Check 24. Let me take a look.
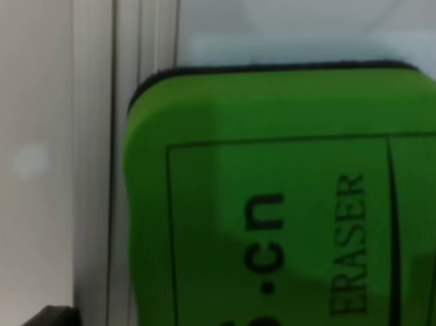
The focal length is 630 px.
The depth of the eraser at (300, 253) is ten centimetres.
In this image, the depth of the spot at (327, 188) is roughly ten centimetres.
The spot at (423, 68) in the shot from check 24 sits eleven centimetres from the camera.
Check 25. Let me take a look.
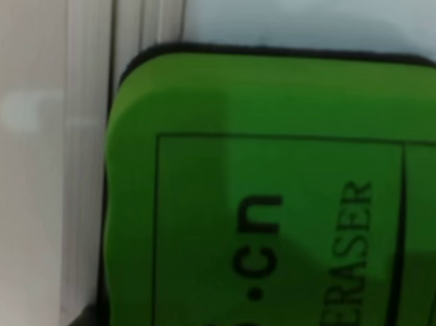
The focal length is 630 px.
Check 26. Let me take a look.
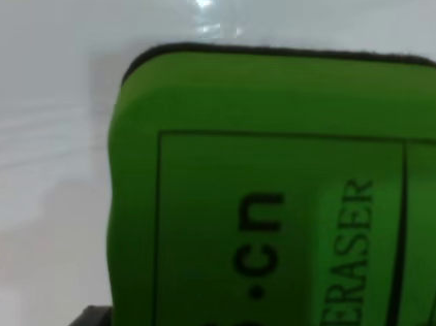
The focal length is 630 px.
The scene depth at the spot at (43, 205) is twenty-eight centimetres.
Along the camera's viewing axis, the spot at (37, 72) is twenty-six centimetres out.
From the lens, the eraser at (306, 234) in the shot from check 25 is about nine centimetres away.
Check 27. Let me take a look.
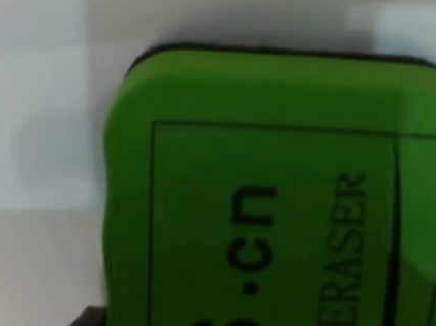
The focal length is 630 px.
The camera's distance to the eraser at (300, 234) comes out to nine centimetres.
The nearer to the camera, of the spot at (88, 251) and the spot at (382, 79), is the spot at (382, 79).
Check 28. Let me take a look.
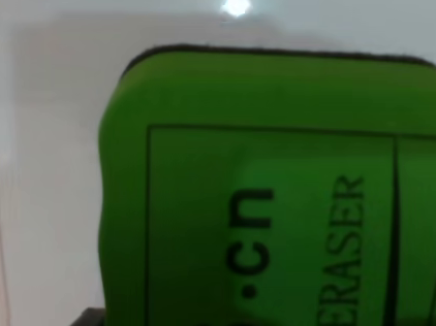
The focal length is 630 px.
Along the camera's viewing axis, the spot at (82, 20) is twenty-five centimetres out.
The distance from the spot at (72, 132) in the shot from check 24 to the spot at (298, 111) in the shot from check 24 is four centimetres.
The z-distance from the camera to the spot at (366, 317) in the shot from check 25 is ten centimetres.
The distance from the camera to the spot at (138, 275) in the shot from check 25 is nine centimetres.
